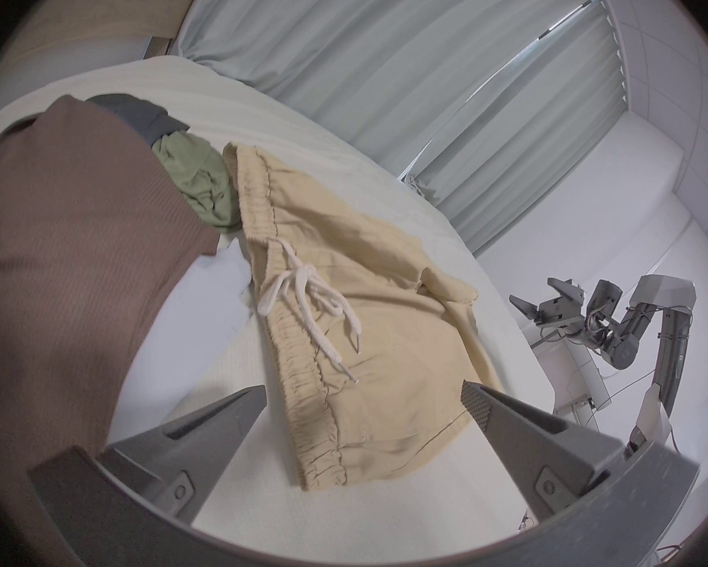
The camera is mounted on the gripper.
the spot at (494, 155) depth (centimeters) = 119
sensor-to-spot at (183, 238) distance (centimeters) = 11
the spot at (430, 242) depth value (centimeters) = 64
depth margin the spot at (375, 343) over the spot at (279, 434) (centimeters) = 10
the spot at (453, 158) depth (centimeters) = 116
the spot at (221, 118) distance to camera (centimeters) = 30
